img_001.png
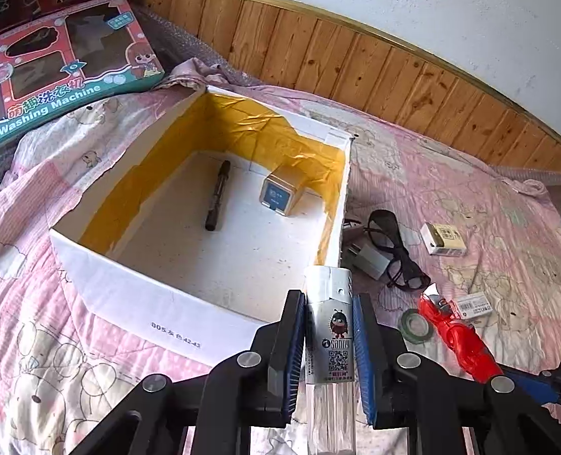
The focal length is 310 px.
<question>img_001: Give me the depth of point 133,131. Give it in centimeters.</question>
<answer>48.7</answer>
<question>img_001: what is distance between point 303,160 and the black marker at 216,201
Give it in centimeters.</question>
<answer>14.1</answer>
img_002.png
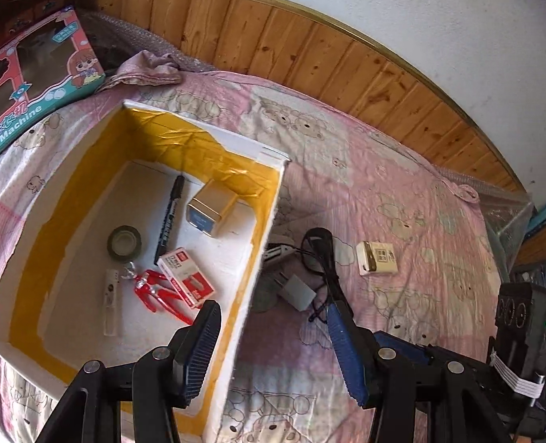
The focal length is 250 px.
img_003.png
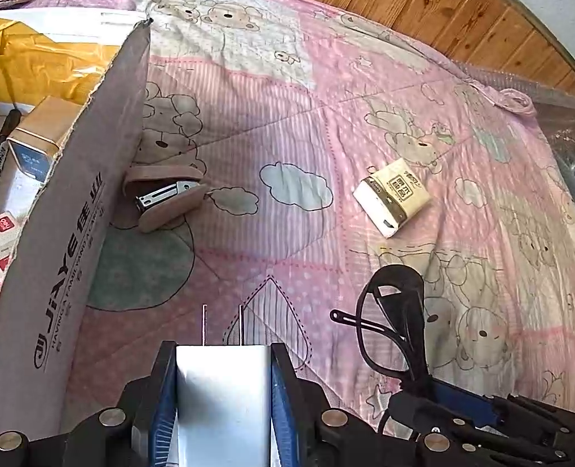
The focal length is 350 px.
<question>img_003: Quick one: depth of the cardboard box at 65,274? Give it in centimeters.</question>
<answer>14.0</answer>
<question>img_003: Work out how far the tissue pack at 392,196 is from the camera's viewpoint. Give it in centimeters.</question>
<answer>30.9</answer>
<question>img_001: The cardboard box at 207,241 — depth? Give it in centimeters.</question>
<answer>37.6</answer>
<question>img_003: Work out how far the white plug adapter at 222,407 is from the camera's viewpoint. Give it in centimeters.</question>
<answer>9.9</answer>
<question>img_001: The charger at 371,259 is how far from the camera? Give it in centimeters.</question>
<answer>39.7</answer>
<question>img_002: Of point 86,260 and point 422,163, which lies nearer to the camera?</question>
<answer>point 86,260</answer>
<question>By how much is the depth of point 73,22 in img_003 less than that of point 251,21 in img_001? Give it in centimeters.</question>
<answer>44.2</answer>
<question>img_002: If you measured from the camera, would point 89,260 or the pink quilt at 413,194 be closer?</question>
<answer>point 89,260</answer>
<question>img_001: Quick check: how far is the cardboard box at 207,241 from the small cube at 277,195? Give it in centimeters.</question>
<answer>11.5</answer>
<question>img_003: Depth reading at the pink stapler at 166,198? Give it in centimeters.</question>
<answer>23.5</answer>
